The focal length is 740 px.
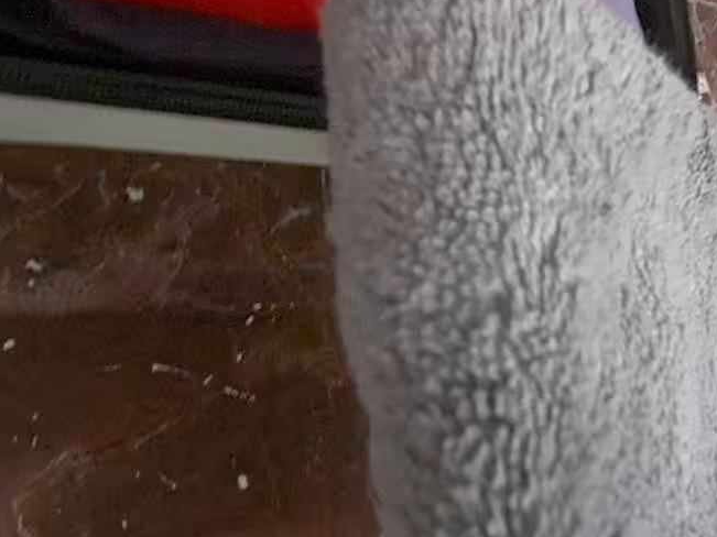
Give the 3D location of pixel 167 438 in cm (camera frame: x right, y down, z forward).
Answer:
(-6.7, 5.8, 30.9)

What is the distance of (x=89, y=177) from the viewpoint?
0.304m

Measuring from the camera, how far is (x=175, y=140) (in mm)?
266

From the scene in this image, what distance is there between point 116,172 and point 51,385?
7.6 cm

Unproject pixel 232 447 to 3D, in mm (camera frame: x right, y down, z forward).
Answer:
(-46, 64, 322)

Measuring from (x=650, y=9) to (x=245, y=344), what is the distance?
259 millimetres

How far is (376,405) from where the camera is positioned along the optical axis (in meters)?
0.093

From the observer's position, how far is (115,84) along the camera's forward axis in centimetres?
21.0

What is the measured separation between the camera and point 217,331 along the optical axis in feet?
1.061

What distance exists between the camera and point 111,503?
0.297 m

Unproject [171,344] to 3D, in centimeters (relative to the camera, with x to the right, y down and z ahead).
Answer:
(-6.8, 2.6, 31.3)

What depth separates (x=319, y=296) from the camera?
1.147 feet

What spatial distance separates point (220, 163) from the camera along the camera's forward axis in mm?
332

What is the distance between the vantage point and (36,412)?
0.944 ft
